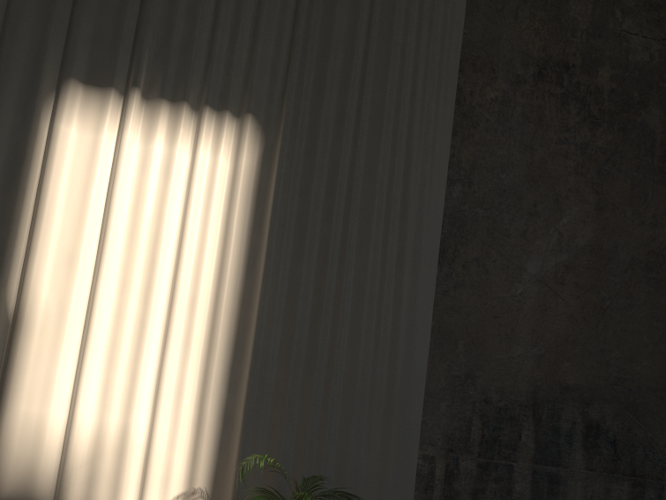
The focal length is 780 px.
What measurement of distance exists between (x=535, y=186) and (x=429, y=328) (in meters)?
1.87

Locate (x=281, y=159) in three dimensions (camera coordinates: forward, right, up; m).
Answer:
(7.13, -0.46, 0.81)

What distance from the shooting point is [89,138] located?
694 cm

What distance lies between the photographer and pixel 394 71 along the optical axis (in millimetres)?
7602

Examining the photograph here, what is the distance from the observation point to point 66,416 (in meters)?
6.39

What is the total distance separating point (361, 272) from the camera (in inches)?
279

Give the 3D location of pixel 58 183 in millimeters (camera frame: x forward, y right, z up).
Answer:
(6776, -2366, 563)

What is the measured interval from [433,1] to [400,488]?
467 centimetres

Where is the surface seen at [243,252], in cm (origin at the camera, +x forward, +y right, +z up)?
(696, -80, -3)

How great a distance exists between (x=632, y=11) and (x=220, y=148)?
15.2 ft

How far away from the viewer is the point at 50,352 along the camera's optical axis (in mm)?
6455

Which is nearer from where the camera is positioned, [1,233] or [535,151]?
[1,233]

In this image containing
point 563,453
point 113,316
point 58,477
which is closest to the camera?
point 58,477

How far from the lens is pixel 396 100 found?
7.54 meters

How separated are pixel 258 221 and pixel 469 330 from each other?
2228 mm

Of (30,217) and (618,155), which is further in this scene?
(618,155)

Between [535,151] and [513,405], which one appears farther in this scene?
[535,151]

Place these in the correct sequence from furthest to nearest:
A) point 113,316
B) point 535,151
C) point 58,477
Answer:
point 535,151 → point 113,316 → point 58,477

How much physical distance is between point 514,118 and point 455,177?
904mm

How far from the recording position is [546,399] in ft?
23.9

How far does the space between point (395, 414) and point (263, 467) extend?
4.14ft

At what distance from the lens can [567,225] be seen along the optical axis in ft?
25.4

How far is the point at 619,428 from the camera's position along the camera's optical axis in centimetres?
736
